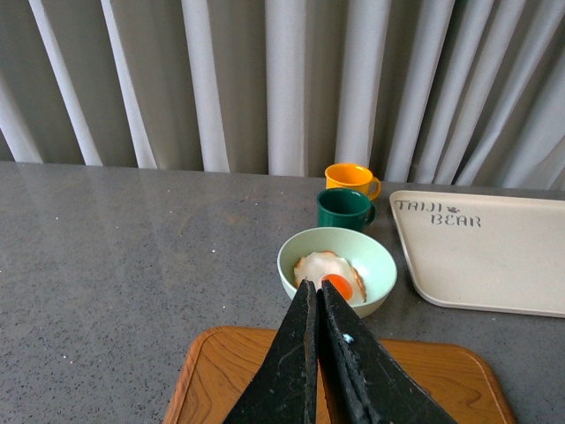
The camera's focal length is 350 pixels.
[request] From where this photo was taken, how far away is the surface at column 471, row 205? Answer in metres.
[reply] 0.602 m
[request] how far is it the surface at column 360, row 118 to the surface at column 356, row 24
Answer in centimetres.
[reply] 14.6 cm
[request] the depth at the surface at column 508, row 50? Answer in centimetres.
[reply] 53.8 cm
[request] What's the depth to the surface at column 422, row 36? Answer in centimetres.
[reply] 52.1 cm
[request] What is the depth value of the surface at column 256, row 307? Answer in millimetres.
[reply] 397 mm
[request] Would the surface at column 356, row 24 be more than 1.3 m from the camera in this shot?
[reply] no
